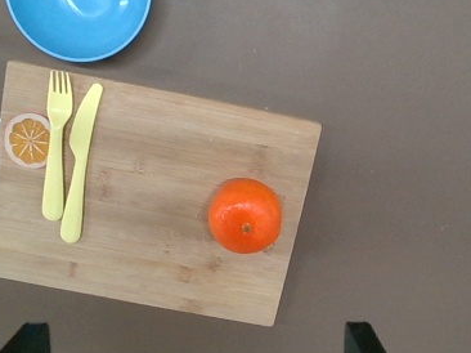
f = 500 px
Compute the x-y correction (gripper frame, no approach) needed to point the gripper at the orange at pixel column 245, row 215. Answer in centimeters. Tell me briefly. Go 2.4cm right and 3.4cm down.
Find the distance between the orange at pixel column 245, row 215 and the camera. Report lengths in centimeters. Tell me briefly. Somewhere near 48.2cm.
